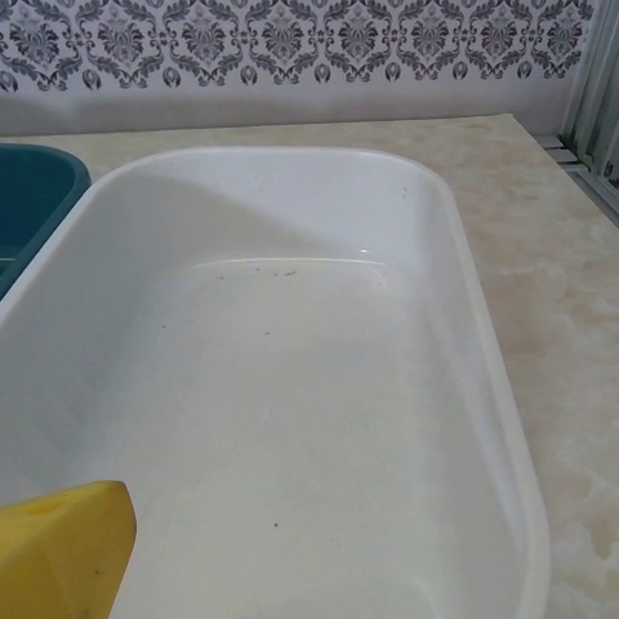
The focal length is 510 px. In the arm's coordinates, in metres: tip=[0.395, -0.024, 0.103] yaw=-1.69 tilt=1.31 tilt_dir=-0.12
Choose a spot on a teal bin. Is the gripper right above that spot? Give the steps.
Teal bin: at (25, 187)
Where the gripper would land: below the picture
Error right in the picture ≈ -0.182 m
Error up in the picture ≈ 0.190 m
Picture right, in the arm's axes = (cos(yaw), sin(yaw)) = (cos(-1.69), sin(-1.69)) = (-0.119, -0.993)
Picture up, in the arm's axes = (-sin(yaw), cos(yaw)) = (0.993, -0.119)
Move = error right × picture right + error up × picture up = -0.182 × (-0.119, -0.993) + 0.190 × (0.993, -0.119) = (0.210, 0.158) m
New position = tip + move = (0.395, -0.024) + (0.210, 0.158) = (0.605, 0.134) m
Length of the move = √(0.210² + 0.158²) = 0.263 m
Lined up (within 0.02 m)? 0.263 ≥ 0.02, so no
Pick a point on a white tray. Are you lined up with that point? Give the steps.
White tray: at (248, 334)
Where the gripper would land: below the picture
Error right in the picture ≈ -0.063 m
Error up in the picture ≈ 0.133 m
Picture right, in the arm's axes = (cos(yaw), sin(yaw)) = (cos(-1.69), sin(-1.69)) = (-0.119, -0.993)
Picture up, in the arm's axes = (-sin(yaw), cos(yaw)) = (0.993, -0.119)
Move = error right × picture right + error up × picture up = -0.063 × (-0.119, -0.993) + 0.133 × (0.993, -0.119) = (0.140, 0.047) m
New position = tip + move = (0.395, -0.024) + (0.140, 0.047) = (0.535, 0.023) m
Length of the move = √(0.140² + 0.047²) = 0.148 m
Lined up (within 0.02 m)? 0.148 ≥ 0.02, so no
